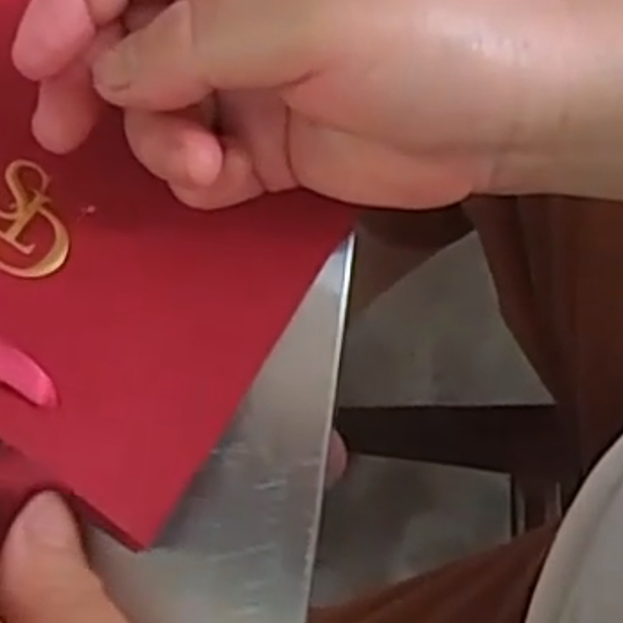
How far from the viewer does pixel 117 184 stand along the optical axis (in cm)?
26.4

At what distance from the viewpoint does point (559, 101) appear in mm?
232

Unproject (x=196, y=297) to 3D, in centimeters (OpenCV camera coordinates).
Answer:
(-3.0, -0.4, 25.8)

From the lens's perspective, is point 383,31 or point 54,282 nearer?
point 383,31

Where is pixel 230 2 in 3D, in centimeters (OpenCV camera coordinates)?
(-1.8, -6.8, 21.5)

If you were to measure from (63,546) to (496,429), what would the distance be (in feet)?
1.685

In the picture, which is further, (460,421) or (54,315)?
(460,421)

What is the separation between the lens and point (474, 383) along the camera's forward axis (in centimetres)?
105.3

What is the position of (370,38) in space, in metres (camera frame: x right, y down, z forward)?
(0.013, -0.058, 0.210)

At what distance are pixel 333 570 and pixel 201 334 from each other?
0.835 meters

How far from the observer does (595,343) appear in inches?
21.35

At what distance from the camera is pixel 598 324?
21.23 inches

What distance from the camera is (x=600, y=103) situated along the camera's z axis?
0.236 m

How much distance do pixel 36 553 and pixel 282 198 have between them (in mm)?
111

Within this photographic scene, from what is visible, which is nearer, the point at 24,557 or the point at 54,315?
the point at 24,557

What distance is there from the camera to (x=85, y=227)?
25.7 centimetres

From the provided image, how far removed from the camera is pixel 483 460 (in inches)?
27.82

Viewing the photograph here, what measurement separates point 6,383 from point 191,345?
0.047 meters

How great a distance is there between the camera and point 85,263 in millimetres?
254

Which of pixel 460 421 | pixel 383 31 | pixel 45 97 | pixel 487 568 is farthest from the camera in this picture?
pixel 460 421

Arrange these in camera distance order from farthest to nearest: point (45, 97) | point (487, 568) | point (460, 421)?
point (460, 421) → point (487, 568) → point (45, 97)

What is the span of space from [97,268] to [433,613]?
0.894 ft

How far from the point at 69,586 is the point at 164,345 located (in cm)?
6.3
